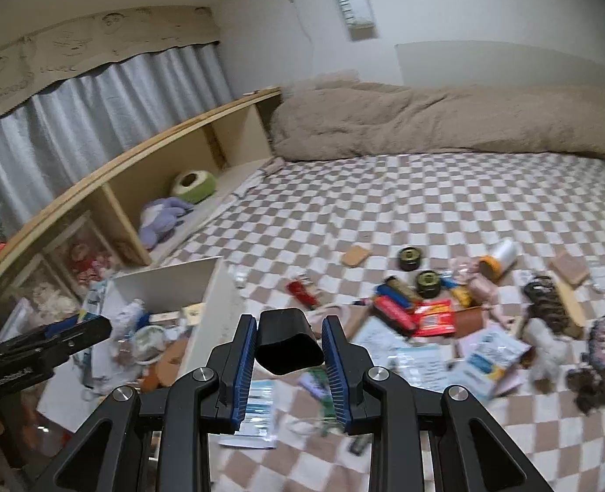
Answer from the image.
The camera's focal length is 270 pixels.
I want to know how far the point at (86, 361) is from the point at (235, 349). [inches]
Approx. 6.4 inches
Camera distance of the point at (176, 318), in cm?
Approx. 42.4 centimeters
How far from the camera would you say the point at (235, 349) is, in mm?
Approx. 91 millimeters
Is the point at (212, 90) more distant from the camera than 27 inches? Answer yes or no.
Yes
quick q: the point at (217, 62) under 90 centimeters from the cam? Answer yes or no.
No
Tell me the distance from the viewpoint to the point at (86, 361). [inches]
Approx. 5.8 inches
